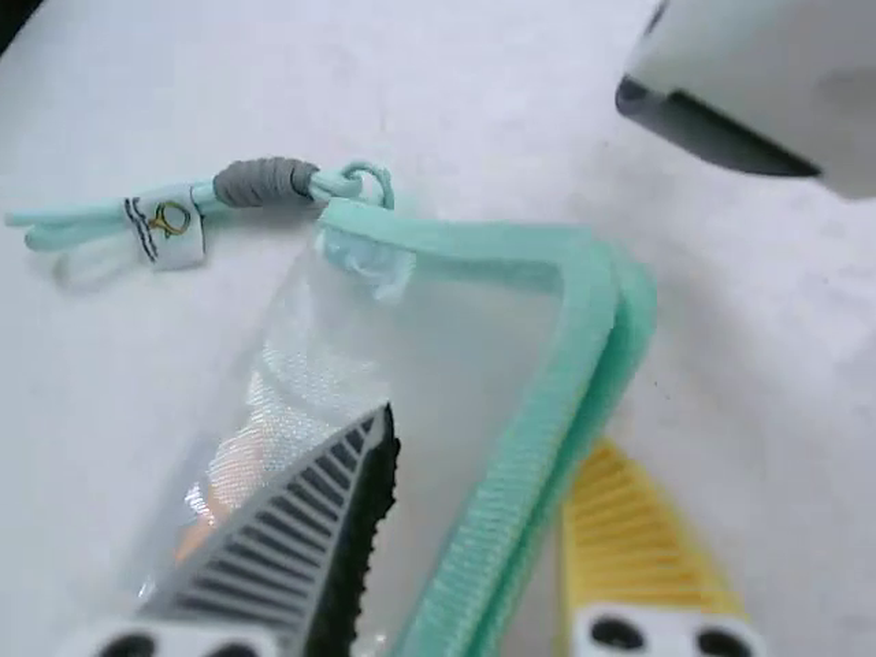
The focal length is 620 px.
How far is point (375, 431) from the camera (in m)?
0.12
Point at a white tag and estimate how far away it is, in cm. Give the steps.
Location: (166, 218)
Opposite edges: (156, 190), (177, 268)
Size in the image = sqrt((177 - 156)^2 + (268 - 190)^2) = 81 px
Actual size: about 3.0 cm
Distance from the camera = focal length * actual size / size in the image = 620 * 3.0 / 81 = 23.0 cm
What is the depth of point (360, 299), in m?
0.18
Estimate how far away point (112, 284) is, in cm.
24.3
